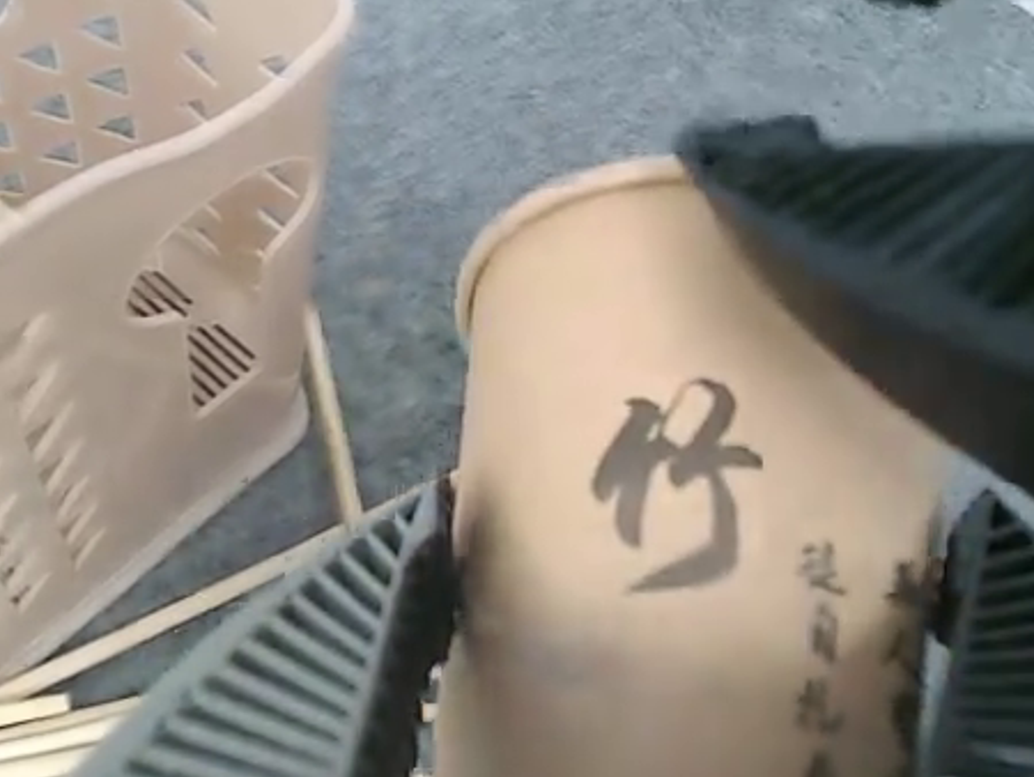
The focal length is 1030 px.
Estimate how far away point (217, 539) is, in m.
0.30
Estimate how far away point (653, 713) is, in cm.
9.8
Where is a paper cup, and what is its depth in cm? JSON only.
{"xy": [683, 679], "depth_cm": 9.8}
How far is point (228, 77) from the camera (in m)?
0.24
